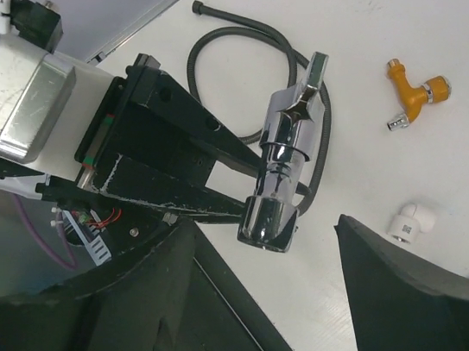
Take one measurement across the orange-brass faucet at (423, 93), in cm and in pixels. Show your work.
True size ≈ 7.3 cm
Opposite edges: (398, 94), (449, 93)
Size in the image = √((449 − 398)² + (94 − 93)²) = 51 px
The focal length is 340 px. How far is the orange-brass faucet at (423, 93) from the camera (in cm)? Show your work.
Distance = focal length × true size / size in the image = 340 × 7.3 / 51 = 48.7 cm
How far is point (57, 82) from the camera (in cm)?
12.4
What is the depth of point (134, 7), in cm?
67.3
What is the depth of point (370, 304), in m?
0.101
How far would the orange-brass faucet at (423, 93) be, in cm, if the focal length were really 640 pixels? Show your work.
Distance = focal length × true size / size in the image = 640 × 7.3 / 51 = 91.6 cm
